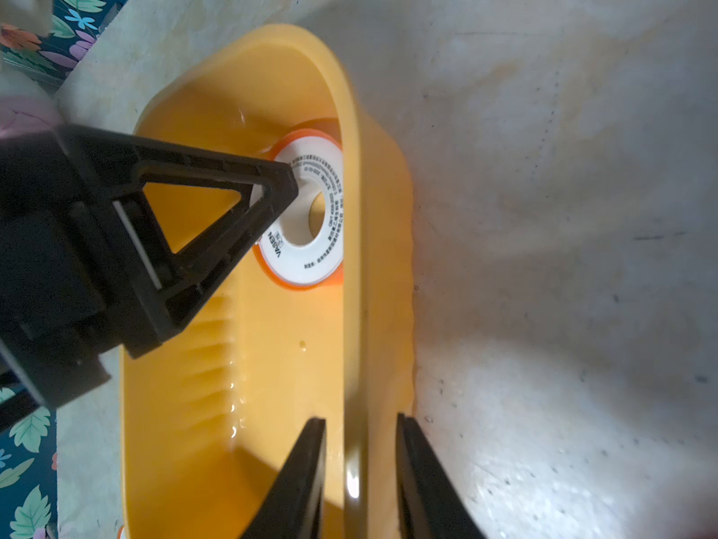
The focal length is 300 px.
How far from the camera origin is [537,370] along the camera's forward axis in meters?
0.117

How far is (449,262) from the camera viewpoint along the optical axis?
13.4 centimetres

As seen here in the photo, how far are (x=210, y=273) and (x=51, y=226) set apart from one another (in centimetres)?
4.4

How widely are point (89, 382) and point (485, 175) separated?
0.489 feet

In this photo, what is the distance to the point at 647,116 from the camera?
0.325 feet

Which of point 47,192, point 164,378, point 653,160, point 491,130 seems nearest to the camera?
point 47,192

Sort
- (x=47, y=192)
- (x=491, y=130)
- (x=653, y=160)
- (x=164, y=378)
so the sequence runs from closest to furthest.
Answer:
(x=47, y=192)
(x=653, y=160)
(x=491, y=130)
(x=164, y=378)

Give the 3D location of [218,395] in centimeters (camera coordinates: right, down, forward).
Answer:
(-9.2, 7.7, 19.6)

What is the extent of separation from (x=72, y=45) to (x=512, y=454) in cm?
67.4

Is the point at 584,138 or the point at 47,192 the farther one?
the point at 584,138

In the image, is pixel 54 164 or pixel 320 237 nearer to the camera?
pixel 54 164

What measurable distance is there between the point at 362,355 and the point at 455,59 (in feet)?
0.406

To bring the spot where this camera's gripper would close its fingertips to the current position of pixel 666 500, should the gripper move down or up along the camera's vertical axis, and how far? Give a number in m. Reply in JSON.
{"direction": "down", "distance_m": 0.019}

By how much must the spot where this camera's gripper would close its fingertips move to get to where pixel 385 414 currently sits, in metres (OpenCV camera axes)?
(0.012, -0.004, 0.005)

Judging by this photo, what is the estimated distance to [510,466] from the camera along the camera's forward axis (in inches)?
4.83

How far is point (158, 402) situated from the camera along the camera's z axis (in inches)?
6.84

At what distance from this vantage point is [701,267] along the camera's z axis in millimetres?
94

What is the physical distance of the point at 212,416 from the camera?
0.194m

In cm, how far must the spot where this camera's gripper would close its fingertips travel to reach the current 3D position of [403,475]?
2.1

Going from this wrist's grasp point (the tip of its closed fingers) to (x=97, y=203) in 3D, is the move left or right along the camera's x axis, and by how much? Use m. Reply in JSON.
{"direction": "left", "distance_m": 0.071}

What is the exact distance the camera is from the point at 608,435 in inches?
4.19

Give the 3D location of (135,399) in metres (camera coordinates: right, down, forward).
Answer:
(-0.126, 0.068, 0.166)

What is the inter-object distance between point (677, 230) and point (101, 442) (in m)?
0.542

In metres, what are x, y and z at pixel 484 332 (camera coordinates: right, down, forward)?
(0.051, 0.024, 0.127)

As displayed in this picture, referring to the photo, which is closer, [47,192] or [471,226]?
[47,192]

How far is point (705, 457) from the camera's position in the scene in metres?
0.095
